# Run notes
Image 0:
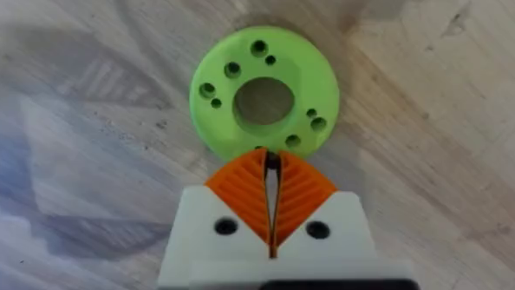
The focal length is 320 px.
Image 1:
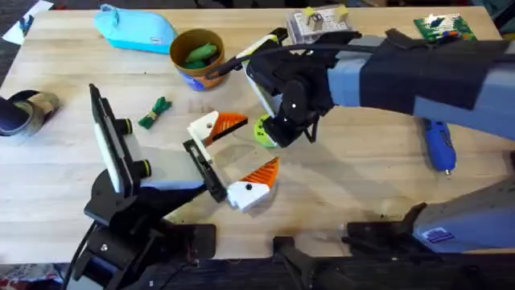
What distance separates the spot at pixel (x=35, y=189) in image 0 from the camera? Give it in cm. around 23.3cm
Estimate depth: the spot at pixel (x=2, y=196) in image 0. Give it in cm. around 23.6cm
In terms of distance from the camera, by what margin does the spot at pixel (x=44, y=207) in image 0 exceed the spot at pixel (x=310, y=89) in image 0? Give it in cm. around 5.9cm
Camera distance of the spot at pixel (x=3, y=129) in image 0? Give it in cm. around 21.0cm
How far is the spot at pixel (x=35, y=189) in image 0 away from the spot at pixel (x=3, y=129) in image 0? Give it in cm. around 4.8cm
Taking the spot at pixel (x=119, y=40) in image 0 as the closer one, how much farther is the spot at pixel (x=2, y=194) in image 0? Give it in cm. around 5.2cm
